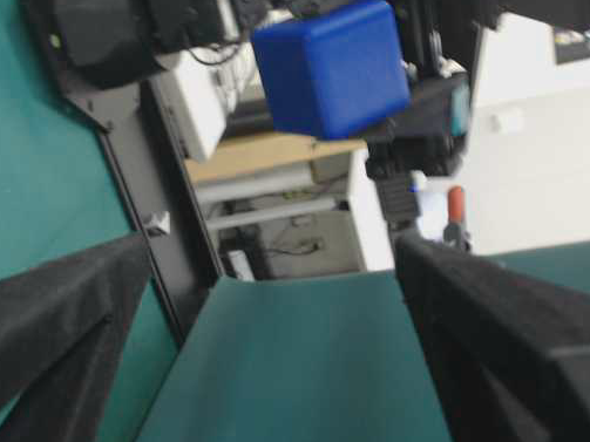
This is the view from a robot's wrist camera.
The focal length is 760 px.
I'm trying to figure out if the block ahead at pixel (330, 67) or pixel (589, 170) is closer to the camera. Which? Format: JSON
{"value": "block ahead at pixel (330, 67)"}
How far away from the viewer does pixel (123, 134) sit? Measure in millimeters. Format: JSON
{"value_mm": 781}
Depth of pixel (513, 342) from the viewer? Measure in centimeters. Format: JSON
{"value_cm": 10.3}
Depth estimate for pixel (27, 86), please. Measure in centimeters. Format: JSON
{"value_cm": 63.5}
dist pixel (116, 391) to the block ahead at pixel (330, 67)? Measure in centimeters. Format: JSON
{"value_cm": 53.3}
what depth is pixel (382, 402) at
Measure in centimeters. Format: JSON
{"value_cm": 70.4}
